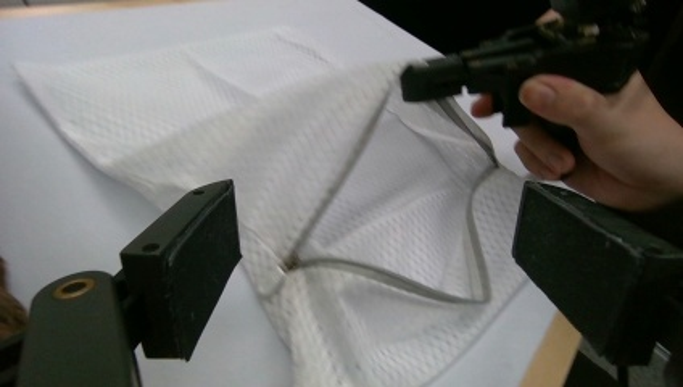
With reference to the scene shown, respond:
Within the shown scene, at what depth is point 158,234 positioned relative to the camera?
72mm

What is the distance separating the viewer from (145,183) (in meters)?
0.207

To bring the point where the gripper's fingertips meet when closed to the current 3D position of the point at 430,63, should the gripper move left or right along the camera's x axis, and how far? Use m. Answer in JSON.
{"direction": "right", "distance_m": 0.049}

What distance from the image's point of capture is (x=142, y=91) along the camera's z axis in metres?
0.297

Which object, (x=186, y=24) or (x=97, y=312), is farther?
(x=186, y=24)

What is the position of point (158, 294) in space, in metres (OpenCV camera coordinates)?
(-0.035, 0.019, 0.067)

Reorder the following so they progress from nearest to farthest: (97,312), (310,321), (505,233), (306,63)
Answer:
(97,312) → (310,321) → (505,233) → (306,63)

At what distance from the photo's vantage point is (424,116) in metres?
0.377

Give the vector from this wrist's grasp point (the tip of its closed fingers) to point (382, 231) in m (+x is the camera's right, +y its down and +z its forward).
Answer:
(0.020, 0.020, 0.145)

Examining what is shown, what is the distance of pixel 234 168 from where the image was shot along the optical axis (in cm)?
21.2

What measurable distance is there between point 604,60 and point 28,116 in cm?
37.9

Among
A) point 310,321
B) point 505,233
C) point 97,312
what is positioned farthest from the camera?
point 505,233

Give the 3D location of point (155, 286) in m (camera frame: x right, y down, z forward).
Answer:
(-0.035, 0.018, 0.066)

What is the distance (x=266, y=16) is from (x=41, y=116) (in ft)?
0.930

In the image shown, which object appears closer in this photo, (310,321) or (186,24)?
(310,321)

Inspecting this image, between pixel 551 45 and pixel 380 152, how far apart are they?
0.496 feet

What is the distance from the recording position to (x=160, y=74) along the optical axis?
31.7 cm

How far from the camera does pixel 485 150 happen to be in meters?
0.347

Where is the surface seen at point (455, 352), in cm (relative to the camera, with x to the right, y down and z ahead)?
(6.9, 9.7, 21.2)

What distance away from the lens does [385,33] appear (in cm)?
50.0

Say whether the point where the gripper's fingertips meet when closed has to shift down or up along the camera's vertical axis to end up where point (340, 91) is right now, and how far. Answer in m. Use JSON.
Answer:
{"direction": "up", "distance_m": 0.071}

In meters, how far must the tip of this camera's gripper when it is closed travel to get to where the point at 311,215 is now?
0.103

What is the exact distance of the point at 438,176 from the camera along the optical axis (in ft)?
1.039

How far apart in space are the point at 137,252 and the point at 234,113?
0.162 meters

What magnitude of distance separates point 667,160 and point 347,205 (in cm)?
20.5

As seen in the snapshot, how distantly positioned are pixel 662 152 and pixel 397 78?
0.168 meters

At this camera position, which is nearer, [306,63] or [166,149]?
[166,149]
